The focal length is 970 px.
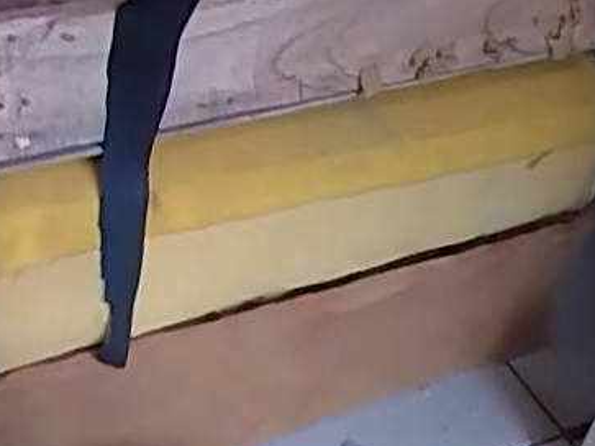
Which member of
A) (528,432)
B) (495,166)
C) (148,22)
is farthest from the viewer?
(528,432)

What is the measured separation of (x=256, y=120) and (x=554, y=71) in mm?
244

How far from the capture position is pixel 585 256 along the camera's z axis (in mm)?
994

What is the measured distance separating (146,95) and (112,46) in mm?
35

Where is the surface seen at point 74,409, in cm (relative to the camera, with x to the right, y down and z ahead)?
(-14.6, 12.2, 64.8)

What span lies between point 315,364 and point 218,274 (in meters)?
0.13

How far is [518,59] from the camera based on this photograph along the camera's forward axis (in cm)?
68.7

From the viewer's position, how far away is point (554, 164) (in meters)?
0.75

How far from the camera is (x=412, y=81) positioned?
640mm

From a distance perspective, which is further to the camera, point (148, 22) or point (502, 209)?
point (502, 209)

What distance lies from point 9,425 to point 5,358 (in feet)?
0.18

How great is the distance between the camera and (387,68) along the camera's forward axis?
0.62 meters

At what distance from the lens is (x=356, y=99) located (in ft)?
2.07

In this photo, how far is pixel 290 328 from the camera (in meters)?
0.70

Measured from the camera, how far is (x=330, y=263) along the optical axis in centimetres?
69.1

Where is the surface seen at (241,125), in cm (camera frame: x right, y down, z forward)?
(-3.4, -6.1, 60.2)

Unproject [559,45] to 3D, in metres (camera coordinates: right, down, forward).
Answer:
(0.192, -0.130, 0.695)

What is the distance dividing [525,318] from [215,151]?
14.46 inches

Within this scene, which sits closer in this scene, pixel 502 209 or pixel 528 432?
pixel 502 209

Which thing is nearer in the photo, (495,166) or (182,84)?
(182,84)

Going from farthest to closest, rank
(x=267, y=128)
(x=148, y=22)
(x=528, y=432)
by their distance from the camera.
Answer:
(x=528, y=432)
(x=267, y=128)
(x=148, y=22)

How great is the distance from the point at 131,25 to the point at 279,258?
200 millimetres

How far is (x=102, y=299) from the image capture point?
0.61 metres
